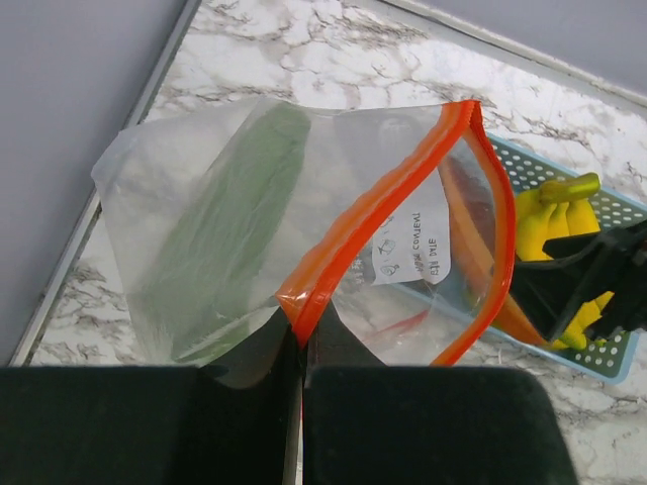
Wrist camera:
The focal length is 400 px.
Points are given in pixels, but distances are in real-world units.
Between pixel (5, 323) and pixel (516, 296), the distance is 0.541 m.
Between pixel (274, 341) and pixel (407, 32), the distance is 0.586 m.
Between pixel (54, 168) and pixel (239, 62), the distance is 0.264 m.
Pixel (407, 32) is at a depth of 0.561 m.
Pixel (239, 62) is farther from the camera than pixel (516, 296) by 0.202 m.
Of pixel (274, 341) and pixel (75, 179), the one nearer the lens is pixel (274, 341).
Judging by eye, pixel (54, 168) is 0.432 m from the camera.
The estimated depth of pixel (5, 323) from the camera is 0.448 m.
